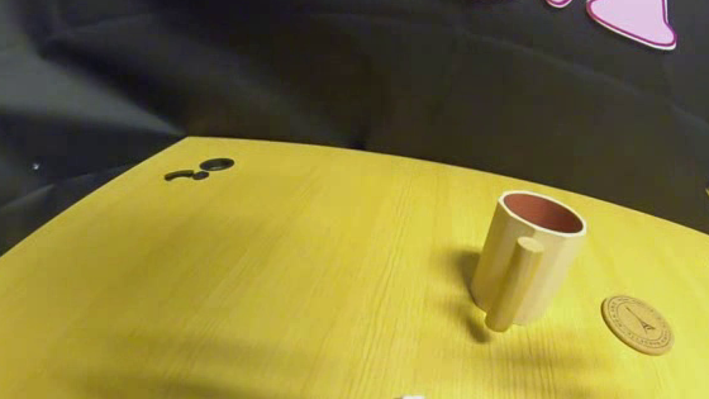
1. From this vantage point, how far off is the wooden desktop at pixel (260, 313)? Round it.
Around 12 inches
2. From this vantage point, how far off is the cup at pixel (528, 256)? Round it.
Around 10 inches
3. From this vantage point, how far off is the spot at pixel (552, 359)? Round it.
Around 11 inches
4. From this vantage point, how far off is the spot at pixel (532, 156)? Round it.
Around 24 inches
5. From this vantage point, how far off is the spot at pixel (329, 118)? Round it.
Around 25 inches
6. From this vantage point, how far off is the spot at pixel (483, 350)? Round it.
Around 11 inches
